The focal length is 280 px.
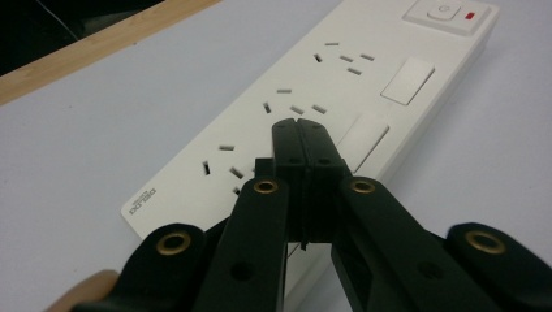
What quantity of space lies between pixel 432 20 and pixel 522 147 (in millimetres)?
83

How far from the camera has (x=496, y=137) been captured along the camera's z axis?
0.463ft

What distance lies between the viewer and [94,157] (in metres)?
0.189

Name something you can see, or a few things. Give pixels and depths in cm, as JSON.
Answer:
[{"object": "power strip", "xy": [339, 105], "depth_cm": 14.2}]

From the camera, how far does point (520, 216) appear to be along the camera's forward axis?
119mm

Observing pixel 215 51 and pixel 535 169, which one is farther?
pixel 215 51

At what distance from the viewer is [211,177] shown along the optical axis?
0.438ft

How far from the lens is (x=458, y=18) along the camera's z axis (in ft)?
0.514

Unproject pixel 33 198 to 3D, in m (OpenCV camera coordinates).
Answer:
(-0.156, 0.027, 0.180)

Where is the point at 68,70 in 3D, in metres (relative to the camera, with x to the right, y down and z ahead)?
(-0.214, -0.088, 0.288)

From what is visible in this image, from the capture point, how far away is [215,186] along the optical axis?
131mm

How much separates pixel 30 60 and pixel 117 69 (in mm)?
1187

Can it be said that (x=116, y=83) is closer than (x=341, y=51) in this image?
No

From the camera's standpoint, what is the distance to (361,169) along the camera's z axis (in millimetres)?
121

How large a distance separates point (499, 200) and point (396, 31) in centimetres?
10.4

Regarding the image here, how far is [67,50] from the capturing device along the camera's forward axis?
315 millimetres

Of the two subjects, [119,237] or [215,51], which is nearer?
[119,237]

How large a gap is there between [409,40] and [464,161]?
7.2 centimetres
